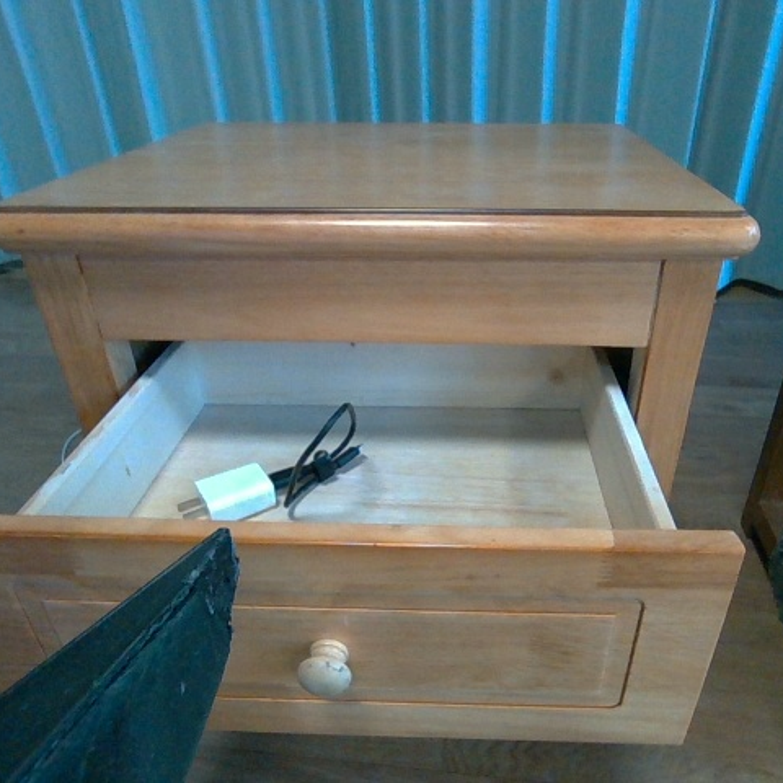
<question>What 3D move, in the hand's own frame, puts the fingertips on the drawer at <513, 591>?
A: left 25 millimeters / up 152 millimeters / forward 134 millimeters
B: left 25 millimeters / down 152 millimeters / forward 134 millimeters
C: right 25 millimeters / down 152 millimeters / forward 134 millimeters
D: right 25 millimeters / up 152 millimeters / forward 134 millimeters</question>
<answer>C: right 25 millimeters / down 152 millimeters / forward 134 millimeters</answer>
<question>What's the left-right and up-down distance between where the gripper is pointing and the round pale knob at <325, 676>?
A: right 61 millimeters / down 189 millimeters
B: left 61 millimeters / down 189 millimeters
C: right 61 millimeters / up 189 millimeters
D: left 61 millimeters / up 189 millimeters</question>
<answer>B: left 61 millimeters / down 189 millimeters</answer>
